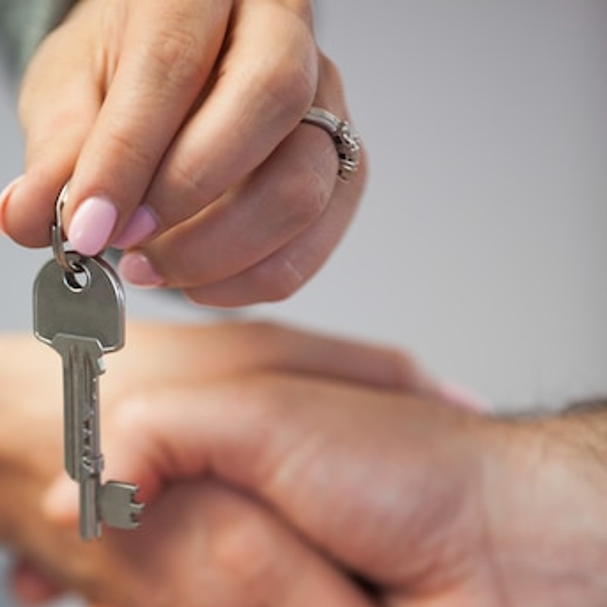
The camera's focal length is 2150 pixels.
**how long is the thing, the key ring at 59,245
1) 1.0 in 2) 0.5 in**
1) 1.0 in

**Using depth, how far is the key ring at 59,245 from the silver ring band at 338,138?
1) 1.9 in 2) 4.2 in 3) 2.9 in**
3) 2.9 in

